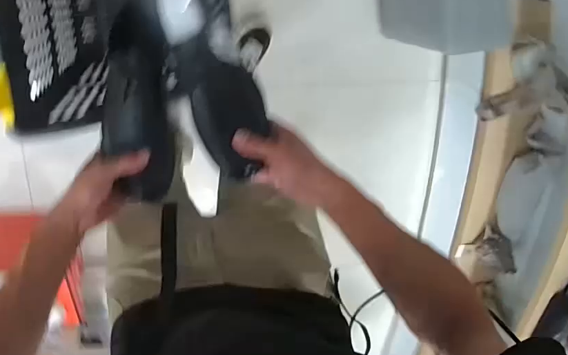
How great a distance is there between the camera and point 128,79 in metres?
0.50

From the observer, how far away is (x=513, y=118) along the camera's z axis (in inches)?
53.58

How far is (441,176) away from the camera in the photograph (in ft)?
5.43

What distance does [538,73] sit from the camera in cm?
128.7

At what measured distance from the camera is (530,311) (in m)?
1.21

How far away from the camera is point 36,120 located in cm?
69.0

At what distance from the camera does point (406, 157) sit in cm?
170.1

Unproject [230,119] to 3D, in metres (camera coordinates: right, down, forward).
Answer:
(-0.067, -0.072, 0.521)

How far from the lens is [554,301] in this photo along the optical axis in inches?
48.38

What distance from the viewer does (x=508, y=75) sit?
1298mm
